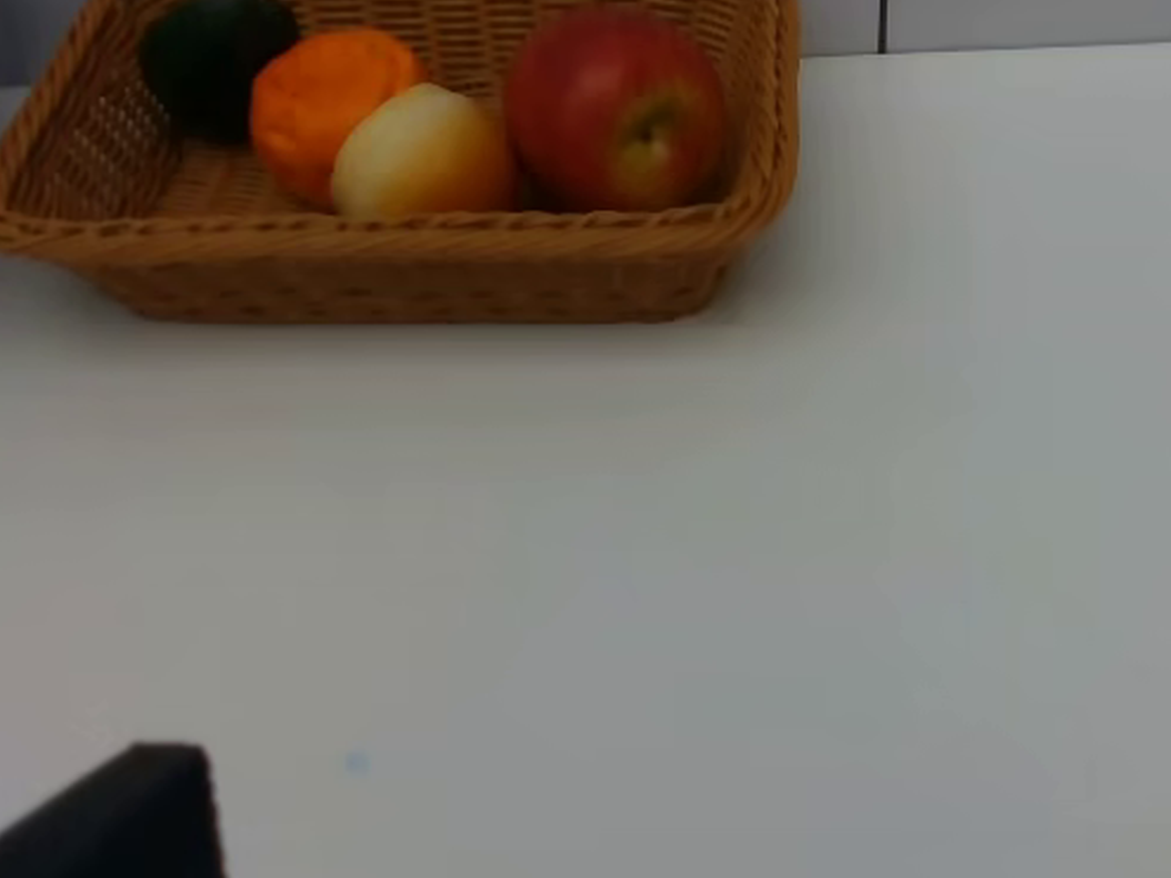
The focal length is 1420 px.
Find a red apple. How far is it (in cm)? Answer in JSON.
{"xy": [620, 107], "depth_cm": 52.6}
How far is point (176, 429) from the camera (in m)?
0.531
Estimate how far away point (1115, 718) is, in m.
0.432
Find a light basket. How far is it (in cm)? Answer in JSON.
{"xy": [445, 261], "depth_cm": 50.0}
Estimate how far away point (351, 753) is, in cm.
43.4
